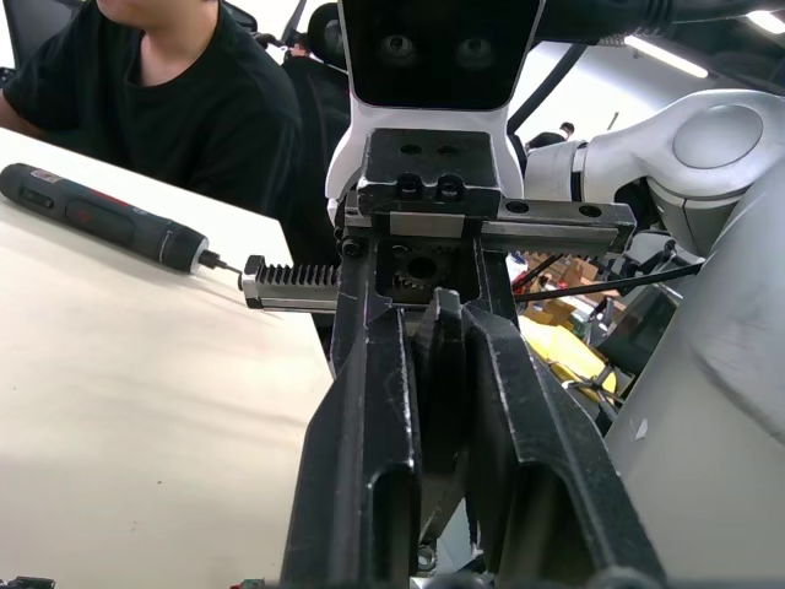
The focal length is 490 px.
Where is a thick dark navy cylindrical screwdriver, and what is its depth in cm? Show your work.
Location: (156, 238)
Edges: (111, 242), (127, 204)
Apparent size = sqrt((127 - 111)^2 + (242 - 204)^2) = 41 px
Actual size: about 3.7 cm
Depth = focal length * actual size / apparent size = 490 * 3.7 / 41 = 44.2 cm
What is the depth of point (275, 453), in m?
0.299
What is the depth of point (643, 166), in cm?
26.4
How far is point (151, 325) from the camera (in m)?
0.358
